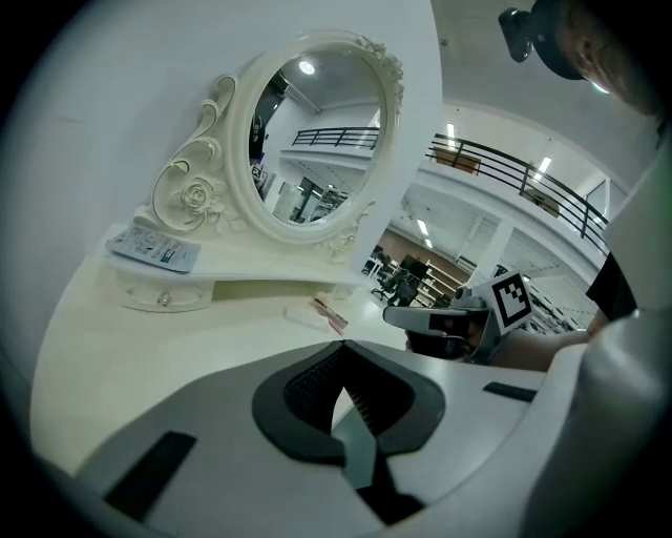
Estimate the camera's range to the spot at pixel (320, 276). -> 48.1 cm
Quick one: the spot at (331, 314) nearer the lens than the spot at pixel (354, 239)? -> Yes
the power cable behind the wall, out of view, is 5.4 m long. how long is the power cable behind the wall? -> 5.4 m
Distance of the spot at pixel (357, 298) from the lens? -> 73.4 cm
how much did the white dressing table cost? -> can't tell from the photo
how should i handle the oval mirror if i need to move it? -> hold it by the sturdy part of the frame and avoid knocking the glass or the carved decorations.
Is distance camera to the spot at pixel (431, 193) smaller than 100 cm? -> No
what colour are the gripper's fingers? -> black
